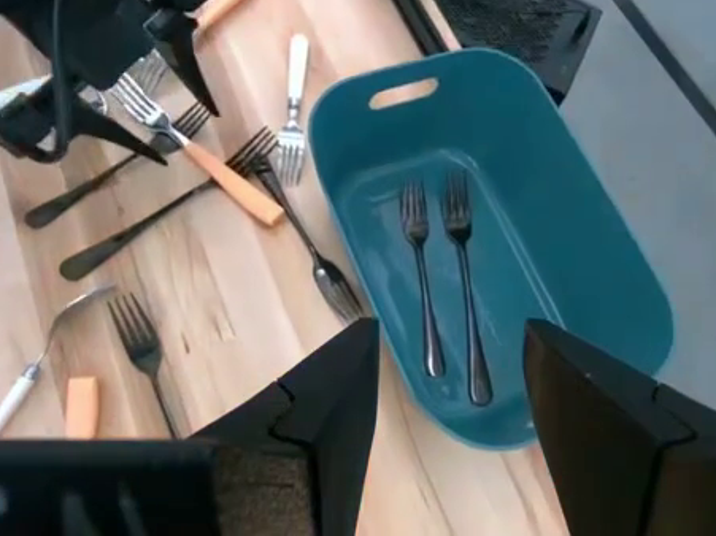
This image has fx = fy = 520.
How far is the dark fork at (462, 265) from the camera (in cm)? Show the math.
Physical size: about 21.3 cm
Edges: (452, 171), (479, 404)
Apparent size = sqrt((479 - 452)^2 + (404 - 171)^2) = 235 px
Distance = focal length * physical size / apparent size = 520 * 21.3 / 235 = 47.1 cm
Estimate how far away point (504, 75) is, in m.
0.416
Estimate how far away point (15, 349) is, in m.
0.384
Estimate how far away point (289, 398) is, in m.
0.070
